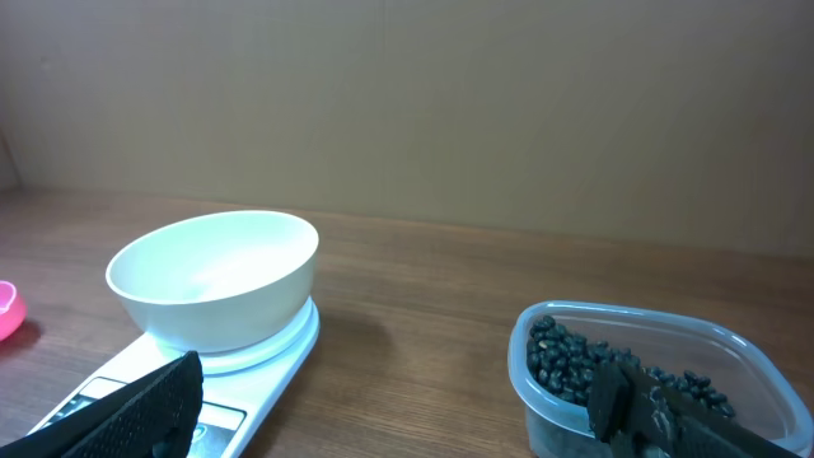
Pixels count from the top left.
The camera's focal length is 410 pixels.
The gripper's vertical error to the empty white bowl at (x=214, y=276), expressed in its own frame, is 140 mm down.
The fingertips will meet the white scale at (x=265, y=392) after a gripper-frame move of 105 mm left, 169 mm down and 157 mm forward.
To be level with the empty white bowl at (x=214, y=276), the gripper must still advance 274 mm.
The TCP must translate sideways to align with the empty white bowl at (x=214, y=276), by 187 mm left.
